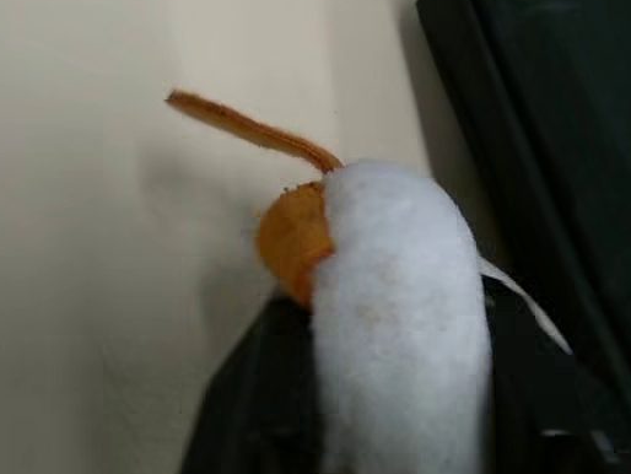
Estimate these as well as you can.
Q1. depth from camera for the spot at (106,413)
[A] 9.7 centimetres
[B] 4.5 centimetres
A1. A

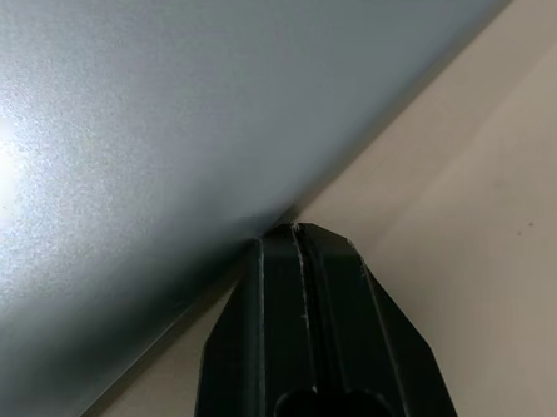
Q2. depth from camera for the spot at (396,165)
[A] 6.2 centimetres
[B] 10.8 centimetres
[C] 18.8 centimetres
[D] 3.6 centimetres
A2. B

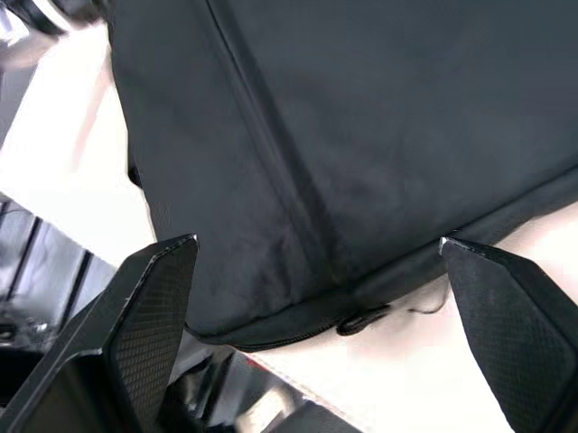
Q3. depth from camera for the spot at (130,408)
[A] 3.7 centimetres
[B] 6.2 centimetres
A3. B

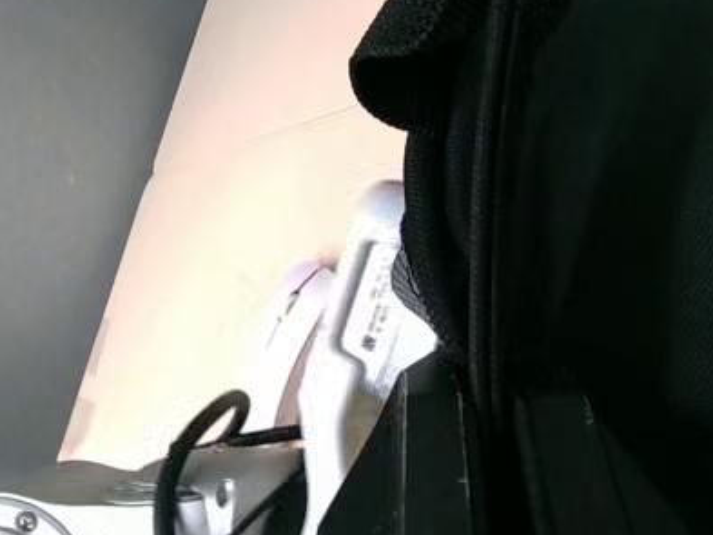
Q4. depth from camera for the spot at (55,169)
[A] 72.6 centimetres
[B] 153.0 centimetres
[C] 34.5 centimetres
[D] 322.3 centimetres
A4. A

